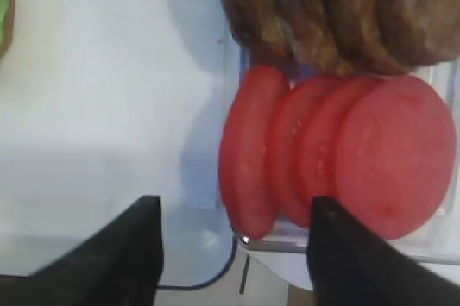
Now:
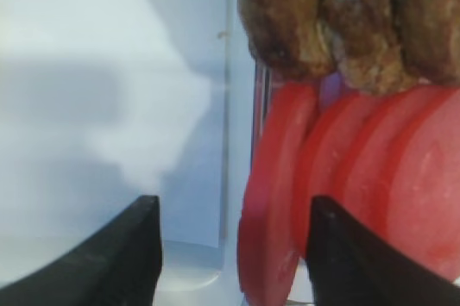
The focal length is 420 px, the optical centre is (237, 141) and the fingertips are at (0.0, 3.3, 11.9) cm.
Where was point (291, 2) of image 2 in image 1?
out of view
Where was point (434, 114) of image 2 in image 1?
[370, 94]
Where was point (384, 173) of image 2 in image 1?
[334, 138]
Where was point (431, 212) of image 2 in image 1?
[374, 174]
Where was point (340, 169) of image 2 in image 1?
[300, 134]
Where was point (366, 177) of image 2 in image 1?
[319, 141]
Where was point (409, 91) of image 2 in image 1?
[351, 79]
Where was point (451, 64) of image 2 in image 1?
[367, 46]
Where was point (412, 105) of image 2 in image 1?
[353, 89]
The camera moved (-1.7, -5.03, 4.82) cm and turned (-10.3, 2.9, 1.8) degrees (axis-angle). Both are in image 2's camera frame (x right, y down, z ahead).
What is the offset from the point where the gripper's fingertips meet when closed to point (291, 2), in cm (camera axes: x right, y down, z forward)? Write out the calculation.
In image 1: out of view, so can't triangulate
Depth ≈ 10.2 cm
Right of the camera = (x − centre x) × depth ÷ focal length = (291 − 237) × 10.2 ÷ 420 = 1.3 cm
Down from the camera = (y − centre y) × depth ÷ focal length = (2 − 141) × 10.2 ÷ 420 = -3.4 cm
Offset = (right, down, depth) − fingertips = (1.3, -3.4, 10.2) − (0.0, 3.3, 11.9) = (1.3, -6.7, -1.7) cm
If I closed now, would that point be between the fingertips? no
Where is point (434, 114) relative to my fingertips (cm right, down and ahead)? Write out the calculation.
In image 1: (370, 94)
Lens distortion: small
With the camera's turn undone = (370, 94) rotated by (10.3, -2.9, -1.8) degrees = (349, 12)
Parallax in y = 12 − 114 = -102 px
Pixels from centre = 12 − 141 = -129 px
Depth = (focal length × move down − pixels from centre × move ahead) ÷ parallax = (420 × (-5.03) − (-129) × 4.82) ÷ (-102) = (-2112.6 − (-621.78)) ÷ (-102) = -1490.82 ÷ (-102) = 14.6 cm
Right of the camera = (x − centre x) × depth ÷ focal length = (434 − 237) × 14.6 ÷ 420 = 6.8 cm
Down from the camera = (y − centre y) × depth ÷ focal length = (114 − 141) × 14.6 ÷ 420 = -0.9 cm
Offset = (right, down, depth) − fingertips = (6.8, -0.9, 14.6) − (0.0, 3.3, 11.9) = (6.8, -4.2, 2.7) cm
If I closed now, would that point be between the fingertips? no
